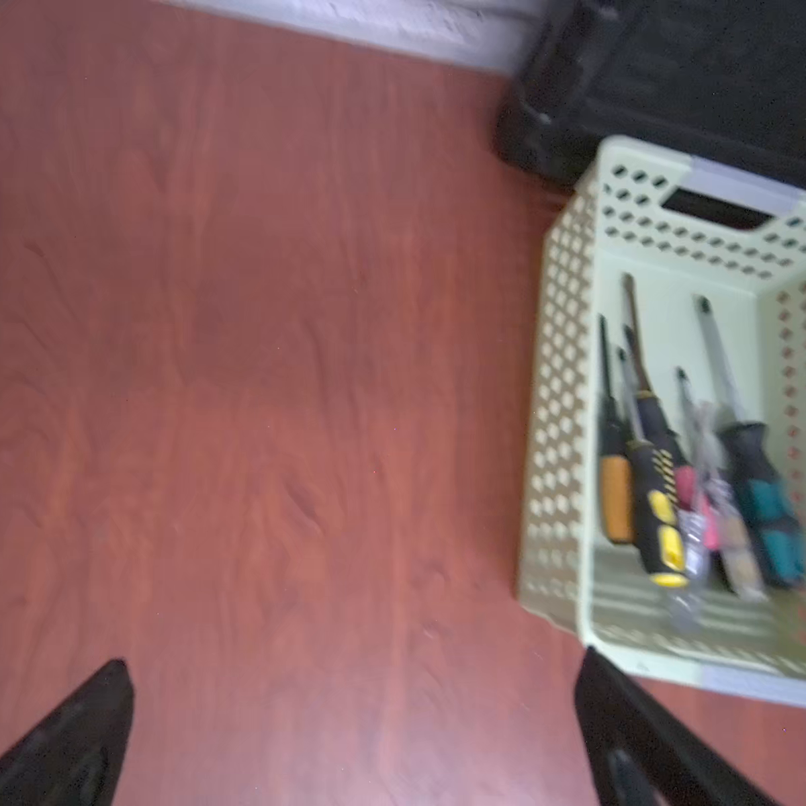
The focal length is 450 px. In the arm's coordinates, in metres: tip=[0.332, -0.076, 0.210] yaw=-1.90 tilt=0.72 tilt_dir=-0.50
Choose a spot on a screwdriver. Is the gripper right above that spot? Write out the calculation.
Screwdriver: at (755, 479)
Where the gripper would land: (306, 581)
Offset right in the picture ≈ 0.315 m
Offset up in the picture ≈ 0.060 m
Picture right, in the arm's axes = (cos(yaw), sin(yaw)) = (cos(-1.90), sin(-1.90)) = (-0.323, -0.946)
Picture up, in the arm's axes = (-sin(yaw), cos(yaw)) = (0.946, -0.323)
Move = offset right × picture right + offset up × picture up = 0.315 × (-0.323, -0.946) + 0.060 × (0.946, -0.323) = (-0.045, -0.317) m
Target = tip + move = (0.332, -0.076) + (-0.045, -0.317) = (0.287, -0.393) m
Length of the move = √((-0.045)² + (-0.317)²) = 0.320 m
Lined up (within 0.02 m)? 0.320 ≥ 0.02, so no
